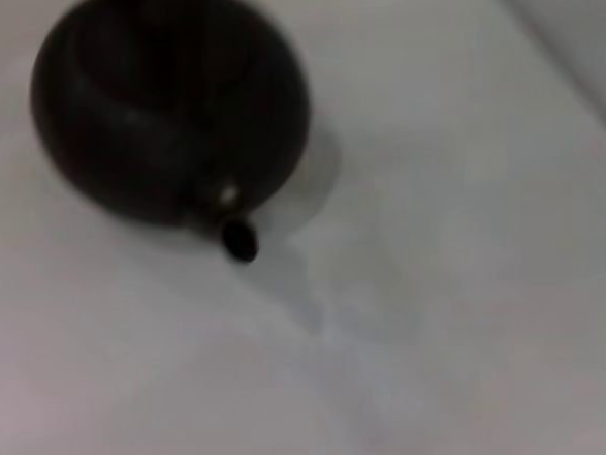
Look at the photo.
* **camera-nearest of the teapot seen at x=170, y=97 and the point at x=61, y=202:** teapot seen at x=170, y=97
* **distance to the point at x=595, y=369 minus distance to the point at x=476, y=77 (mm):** -78
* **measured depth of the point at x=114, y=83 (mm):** 245
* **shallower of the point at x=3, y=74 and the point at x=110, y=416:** point at x=110, y=416
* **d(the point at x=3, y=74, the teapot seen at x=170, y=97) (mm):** 143
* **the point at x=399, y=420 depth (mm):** 272
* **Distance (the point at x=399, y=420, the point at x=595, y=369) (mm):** 98
